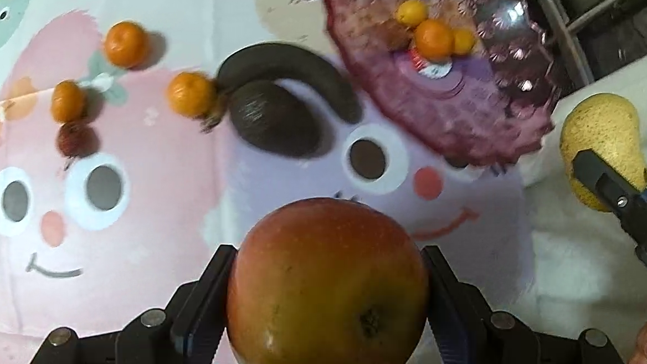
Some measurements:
- From the camera's view, to catch the yellow pear @ (604, 123) before it topples sideways into the avocado @ (268, 116), put the support on its right or left side?
= left
- Packing a shelf left to right in the order shown in the photo, does the avocado @ (268, 116) go in before or after the yellow pear @ (604, 123)?
= before
- If a photographer sorted just the avocado @ (268, 116) and the yellow pear @ (604, 123) into near and far layers, would the avocado @ (268, 116) go in the background or the foreground?
= the background
- To touch the yellow pear @ (604, 123), would the camera have to travel farther than the avocado @ (268, 116) is from it?
= no
